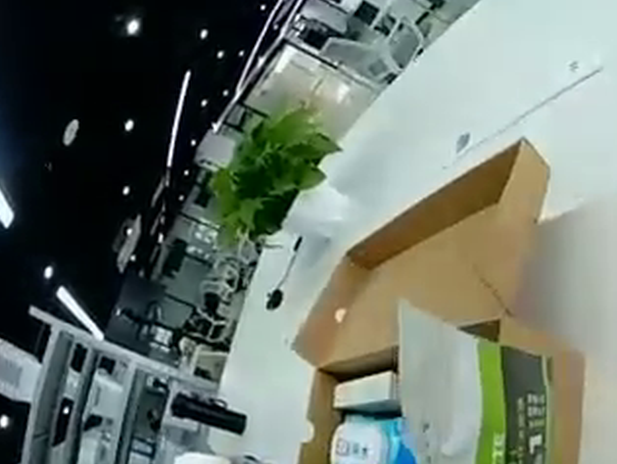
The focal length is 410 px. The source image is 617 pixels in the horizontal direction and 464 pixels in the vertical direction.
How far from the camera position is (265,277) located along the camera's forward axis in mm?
1701

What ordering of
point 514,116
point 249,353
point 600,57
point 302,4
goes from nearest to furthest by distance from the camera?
1. point 600,57
2. point 514,116
3. point 249,353
4. point 302,4

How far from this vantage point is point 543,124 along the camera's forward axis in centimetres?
41.1

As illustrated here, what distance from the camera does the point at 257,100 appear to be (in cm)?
562.4

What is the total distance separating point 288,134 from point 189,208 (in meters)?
5.30

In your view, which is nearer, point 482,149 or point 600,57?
point 600,57

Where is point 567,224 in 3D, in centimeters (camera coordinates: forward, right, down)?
(31.2, 22.3, -1.3)

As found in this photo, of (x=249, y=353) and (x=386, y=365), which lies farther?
(x=249, y=353)

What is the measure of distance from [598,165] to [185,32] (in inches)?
198.57

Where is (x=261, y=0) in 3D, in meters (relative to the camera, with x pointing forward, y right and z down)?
(5.430, -0.906, -3.398)

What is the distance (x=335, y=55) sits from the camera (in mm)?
2701

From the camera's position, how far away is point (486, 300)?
248 millimetres

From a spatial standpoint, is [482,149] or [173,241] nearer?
[482,149]

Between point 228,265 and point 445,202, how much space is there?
567.9 centimetres

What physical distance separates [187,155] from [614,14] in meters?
5.92

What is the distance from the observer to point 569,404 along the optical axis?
209 millimetres

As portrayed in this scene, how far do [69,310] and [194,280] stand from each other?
239.3cm

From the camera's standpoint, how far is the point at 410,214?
43.0 centimetres

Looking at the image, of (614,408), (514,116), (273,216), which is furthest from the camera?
(273,216)

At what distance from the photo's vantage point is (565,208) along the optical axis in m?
0.32

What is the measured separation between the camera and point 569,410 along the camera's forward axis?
20.7 centimetres

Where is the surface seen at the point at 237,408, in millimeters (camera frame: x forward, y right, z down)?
(1258, -255, 556)

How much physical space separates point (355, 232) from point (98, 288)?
444.3cm
